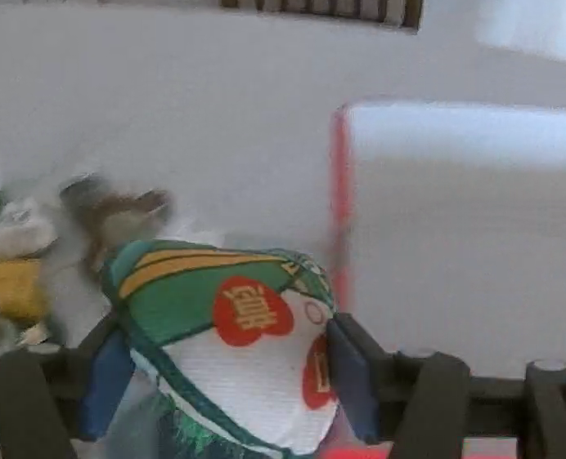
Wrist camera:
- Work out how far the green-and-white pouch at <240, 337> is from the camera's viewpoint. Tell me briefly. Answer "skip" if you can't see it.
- Estimated at 5.0 inches.
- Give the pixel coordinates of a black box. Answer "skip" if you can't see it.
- skip
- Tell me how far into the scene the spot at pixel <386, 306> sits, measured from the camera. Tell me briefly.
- About 15.4 inches from the camera.
